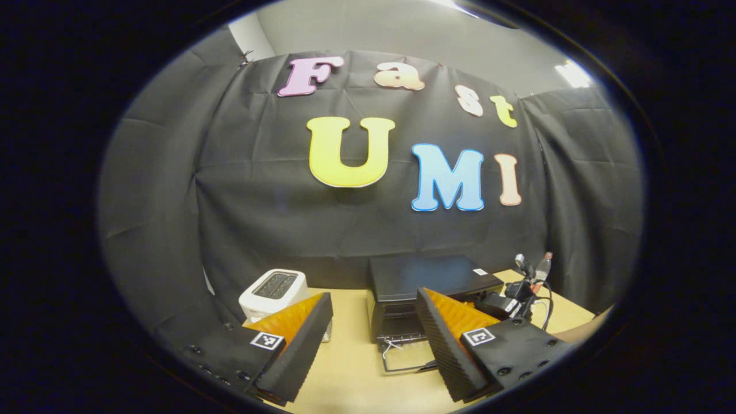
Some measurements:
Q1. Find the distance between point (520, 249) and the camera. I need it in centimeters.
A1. 78.8

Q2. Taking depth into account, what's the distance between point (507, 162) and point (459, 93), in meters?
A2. 0.495

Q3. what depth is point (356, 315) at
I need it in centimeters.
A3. 52.1

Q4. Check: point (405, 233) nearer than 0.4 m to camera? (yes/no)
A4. no

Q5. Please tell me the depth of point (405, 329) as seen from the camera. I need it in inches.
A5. 16.3

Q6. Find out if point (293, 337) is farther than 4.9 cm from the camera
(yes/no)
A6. yes

